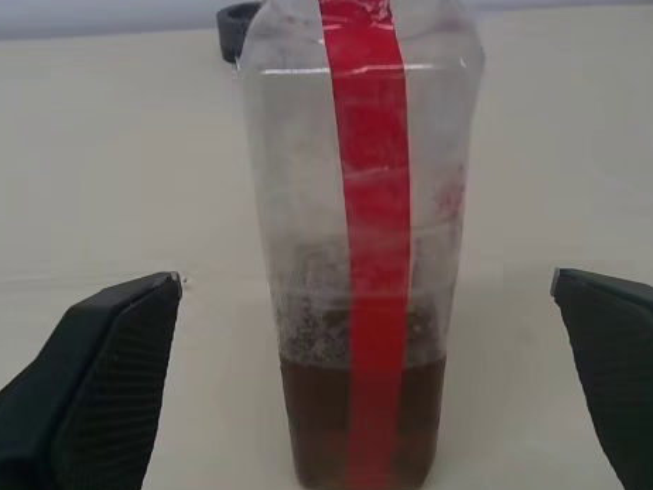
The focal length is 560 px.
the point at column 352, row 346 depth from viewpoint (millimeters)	132
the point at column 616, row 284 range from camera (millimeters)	87
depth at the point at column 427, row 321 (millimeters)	129
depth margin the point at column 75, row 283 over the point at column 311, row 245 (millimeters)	127
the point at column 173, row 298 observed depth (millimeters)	102
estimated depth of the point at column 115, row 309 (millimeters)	77
